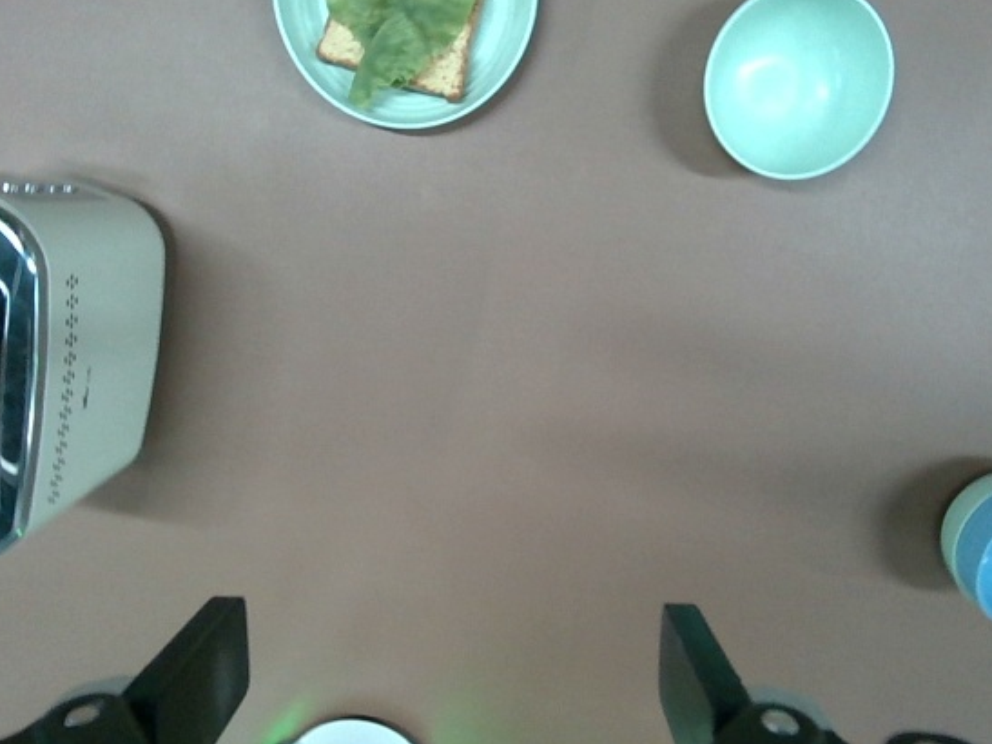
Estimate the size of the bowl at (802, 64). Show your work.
Real size ≈ 13.7 cm
Edge pixels: (734, 13), (864, 144)
Apparent size = √((864 − 734)² + (144 − 13)²) = 185 px
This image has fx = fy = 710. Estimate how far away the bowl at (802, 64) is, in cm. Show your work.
Distance = focal length × real size / apparent size = 710 × 13.7 / 185 = 52.6 cm
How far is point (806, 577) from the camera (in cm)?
66.0
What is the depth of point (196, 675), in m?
0.126
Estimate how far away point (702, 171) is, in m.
0.572
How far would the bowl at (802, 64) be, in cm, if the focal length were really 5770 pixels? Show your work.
Distance = focal length × real size / apparent size = 5770 × 13.7 / 185 = 427.3 cm
